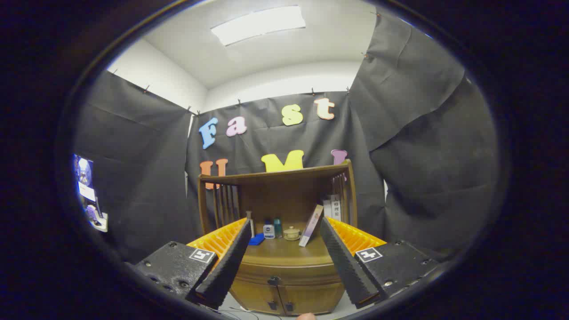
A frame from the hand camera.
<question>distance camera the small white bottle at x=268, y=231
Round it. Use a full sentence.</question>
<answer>The small white bottle at x=268, y=231 sits 67 centimetres from the camera.</answer>
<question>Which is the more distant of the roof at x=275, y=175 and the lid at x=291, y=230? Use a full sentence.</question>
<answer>Of the pair the roof at x=275, y=175 and the lid at x=291, y=230, the one farther out is the lid.</answer>
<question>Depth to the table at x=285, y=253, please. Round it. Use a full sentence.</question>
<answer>The table at x=285, y=253 is at a depth of 48 centimetres.</answer>
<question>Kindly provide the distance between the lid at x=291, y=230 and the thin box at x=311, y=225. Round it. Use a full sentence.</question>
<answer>In the real scene, the lid at x=291, y=230 and the thin box at x=311, y=225 are separated by 15 centimetres, point to point.</answer>
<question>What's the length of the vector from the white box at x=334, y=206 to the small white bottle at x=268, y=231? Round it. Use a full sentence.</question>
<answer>The distance separating the white box at x=334, y=206 and the small white bottle at x=268, y=231 is roughly 39 centimetres.</answer>
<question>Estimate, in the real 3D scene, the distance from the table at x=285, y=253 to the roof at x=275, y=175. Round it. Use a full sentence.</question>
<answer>distance from the table at x=285, y=253 to the roof at x=275, y=175 is roughly 39 centimetres</answer>
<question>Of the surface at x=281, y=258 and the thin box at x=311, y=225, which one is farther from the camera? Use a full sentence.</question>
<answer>Of the two, the thin box at x=311, y=225 and the surface at x=281, y=258, the farther is the thin box at x=311, y=225.</answer>
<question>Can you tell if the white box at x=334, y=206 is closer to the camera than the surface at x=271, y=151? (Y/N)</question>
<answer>Y</answer>
